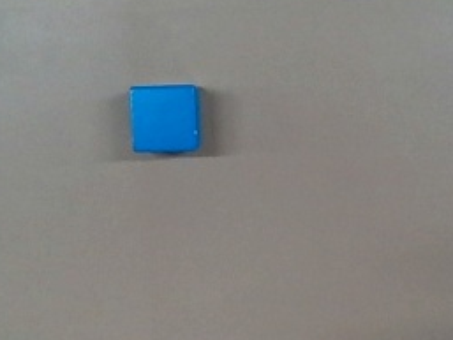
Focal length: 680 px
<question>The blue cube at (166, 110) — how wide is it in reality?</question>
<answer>Roughly 5 cm</answer>
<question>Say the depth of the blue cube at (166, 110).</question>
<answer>Roughly 51 cm</answer>
